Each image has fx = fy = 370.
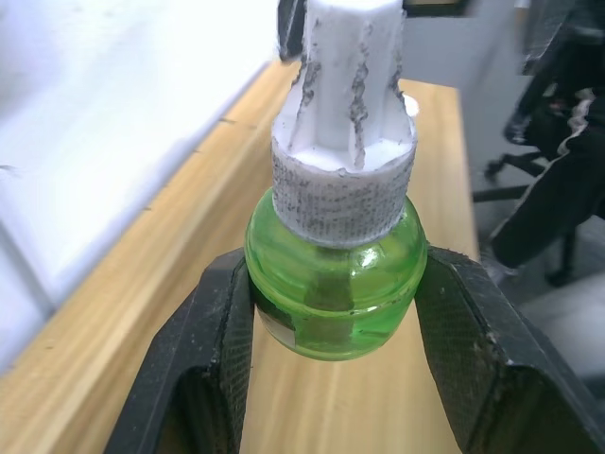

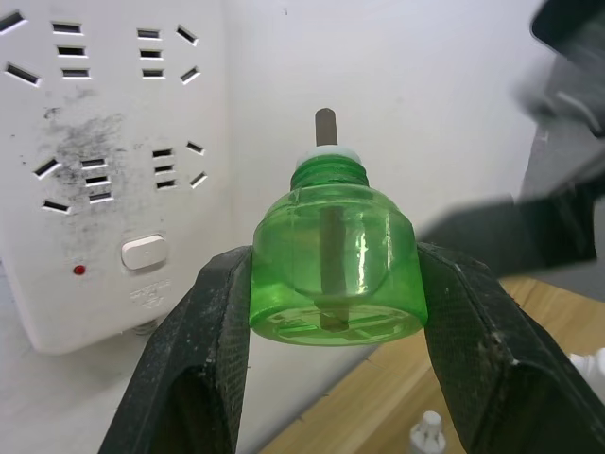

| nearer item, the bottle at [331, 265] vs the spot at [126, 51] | bottle at [331, 265] |
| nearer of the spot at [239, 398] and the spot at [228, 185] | spot at [239, 398] |
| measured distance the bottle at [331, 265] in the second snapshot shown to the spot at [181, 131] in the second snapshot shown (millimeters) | 107 |
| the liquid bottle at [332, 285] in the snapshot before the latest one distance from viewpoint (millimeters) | 70 |
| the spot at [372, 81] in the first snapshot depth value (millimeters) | 54 |
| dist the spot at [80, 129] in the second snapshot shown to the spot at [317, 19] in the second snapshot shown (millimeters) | 167 |
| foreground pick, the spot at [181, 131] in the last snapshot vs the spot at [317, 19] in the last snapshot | spot at [181, 131] in the last snapshot |
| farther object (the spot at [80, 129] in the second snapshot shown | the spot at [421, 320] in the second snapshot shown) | spot at [80, 129] in the second snapshot shown |
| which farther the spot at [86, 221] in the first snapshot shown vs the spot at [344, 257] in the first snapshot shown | spot at [86, 221] in the first snapshot shown |
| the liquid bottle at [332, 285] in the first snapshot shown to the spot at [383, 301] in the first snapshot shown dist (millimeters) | 12 |
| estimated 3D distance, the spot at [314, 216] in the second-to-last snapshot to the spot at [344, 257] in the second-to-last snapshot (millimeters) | 11 |
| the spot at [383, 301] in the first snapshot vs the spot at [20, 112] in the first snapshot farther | spot at [20, 112] in the first snapshot |
